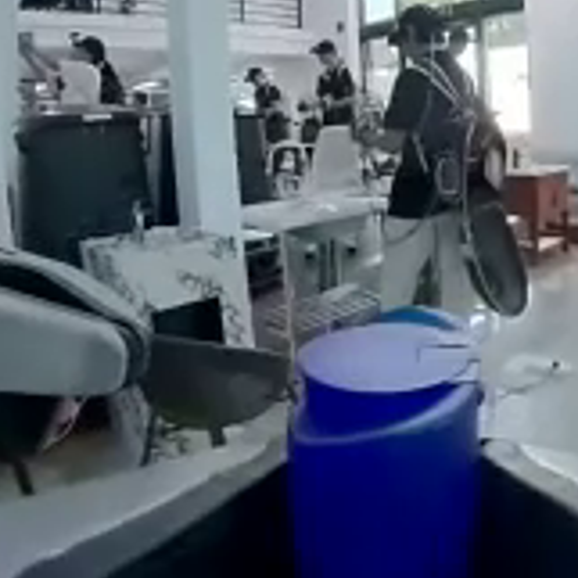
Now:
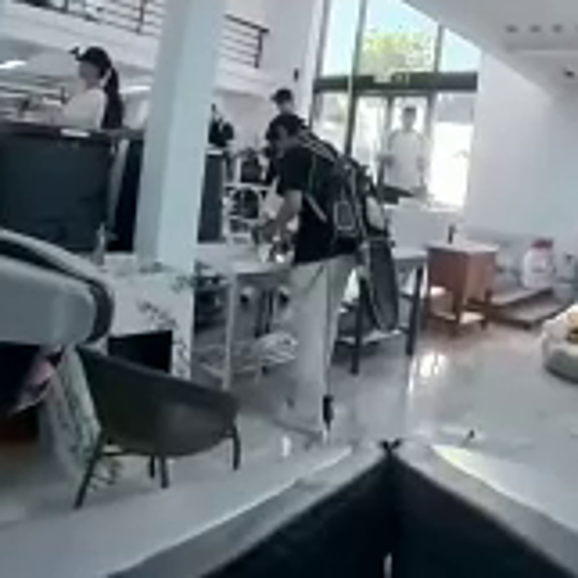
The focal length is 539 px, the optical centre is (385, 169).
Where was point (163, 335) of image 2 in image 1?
[209, 303]
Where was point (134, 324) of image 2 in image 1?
[177, 296]
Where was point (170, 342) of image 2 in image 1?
[219, 310]
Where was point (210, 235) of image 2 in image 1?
[259, 196]
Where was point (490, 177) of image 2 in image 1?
[551, 96]
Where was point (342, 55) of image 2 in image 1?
out of view
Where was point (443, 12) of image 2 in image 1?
out of view
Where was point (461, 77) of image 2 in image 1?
out of view
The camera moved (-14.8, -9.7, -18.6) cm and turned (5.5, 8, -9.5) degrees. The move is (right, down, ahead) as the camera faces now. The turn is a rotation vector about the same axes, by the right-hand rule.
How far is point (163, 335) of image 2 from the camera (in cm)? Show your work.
Same point in image 1: (209, 303)
Lens distortion: too large to triangulate
Depth by eye: about 201.1 cm
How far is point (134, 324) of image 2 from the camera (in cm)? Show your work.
Same point in image 1: (177, 296)
Lens distortion: too large to triangulate
Depth by eye: about 188.5 cm
